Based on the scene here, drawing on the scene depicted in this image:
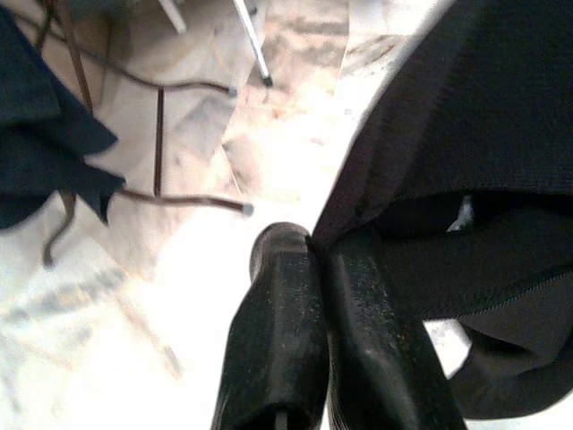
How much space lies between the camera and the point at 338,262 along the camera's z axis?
0.069 m

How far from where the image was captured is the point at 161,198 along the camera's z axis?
2.717 ft

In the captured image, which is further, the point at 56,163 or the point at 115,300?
the point at 115,300

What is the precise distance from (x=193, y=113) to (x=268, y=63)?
29.2 centimetres

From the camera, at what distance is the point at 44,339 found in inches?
36.03

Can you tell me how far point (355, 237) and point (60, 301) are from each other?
3.629ft

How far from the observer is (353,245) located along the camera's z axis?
71 mm

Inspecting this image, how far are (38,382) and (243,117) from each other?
864mm

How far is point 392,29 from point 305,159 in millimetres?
524

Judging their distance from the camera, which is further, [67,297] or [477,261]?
[67,297]

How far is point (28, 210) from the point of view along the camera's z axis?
0.430 metres

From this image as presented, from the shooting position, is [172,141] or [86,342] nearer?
[86,342]

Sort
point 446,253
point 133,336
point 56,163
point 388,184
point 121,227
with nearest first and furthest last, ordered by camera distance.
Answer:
point 388,184 → point 446,253 → point 56,163 → point 133,336 → point 121,227

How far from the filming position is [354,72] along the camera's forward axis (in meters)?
1.040

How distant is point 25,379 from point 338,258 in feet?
3.673

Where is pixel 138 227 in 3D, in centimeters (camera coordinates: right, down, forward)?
(-42.2, 3.9, 99.1)

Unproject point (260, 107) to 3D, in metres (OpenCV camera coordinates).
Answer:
(-0.091, -0.314, 1.077)

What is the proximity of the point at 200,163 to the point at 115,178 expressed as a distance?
0.535m

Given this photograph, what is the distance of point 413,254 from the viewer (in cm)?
10.0

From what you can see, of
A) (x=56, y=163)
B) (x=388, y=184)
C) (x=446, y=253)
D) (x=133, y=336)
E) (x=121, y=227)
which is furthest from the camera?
(x=121, y=227)

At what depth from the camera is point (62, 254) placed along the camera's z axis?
1.029m

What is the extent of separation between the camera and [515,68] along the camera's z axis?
8.9 cm

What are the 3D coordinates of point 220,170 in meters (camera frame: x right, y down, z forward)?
(-0.195, -0.117, 0.996)
